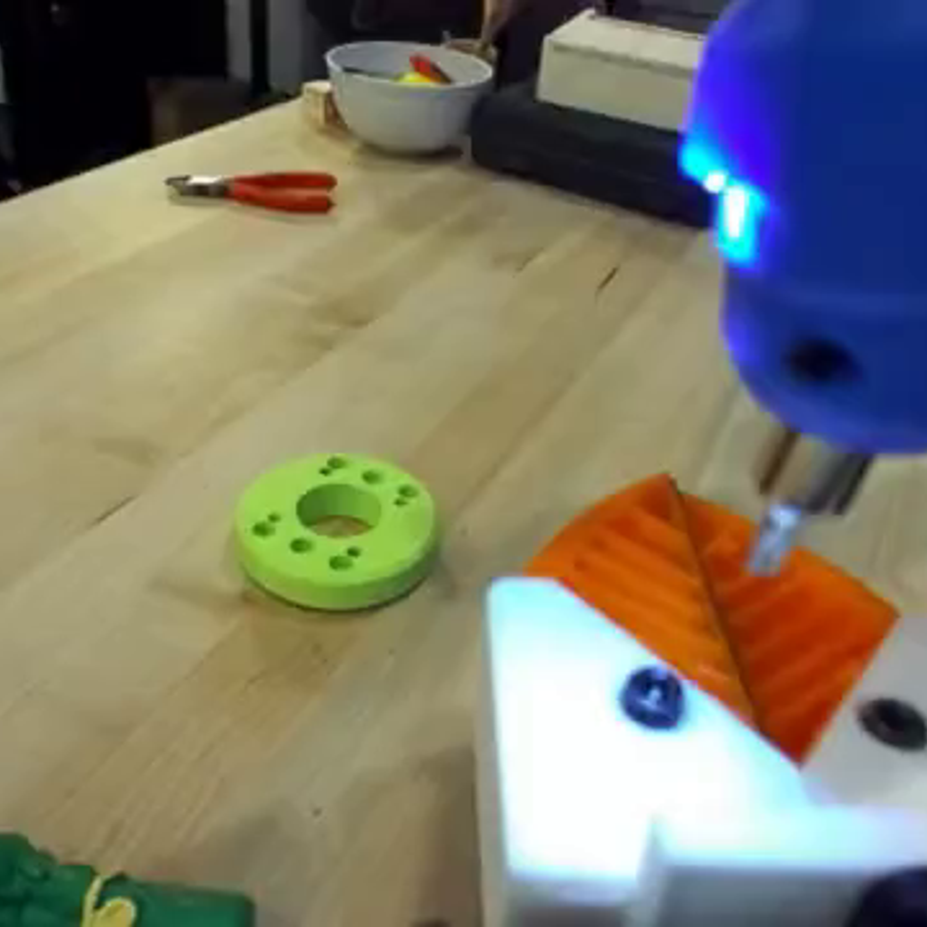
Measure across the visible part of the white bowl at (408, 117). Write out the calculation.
Real size ≈ 12.6 cm
Edge pixels: (336, 97), (477, 97)
Size in pixels = 477 - 336 = 141 px
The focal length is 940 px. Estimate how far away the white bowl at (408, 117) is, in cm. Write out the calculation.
Depth = focal length · real size / size in pixels = 940 · 12.6 / 141 = 84.0 cm
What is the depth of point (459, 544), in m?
0.432
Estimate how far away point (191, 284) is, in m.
0.619
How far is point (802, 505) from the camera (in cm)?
10.0
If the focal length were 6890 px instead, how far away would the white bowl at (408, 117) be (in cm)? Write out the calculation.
Depth = focal length · real size / size in pixels = 6890 · 12.6 / 141 = 615.7 cm
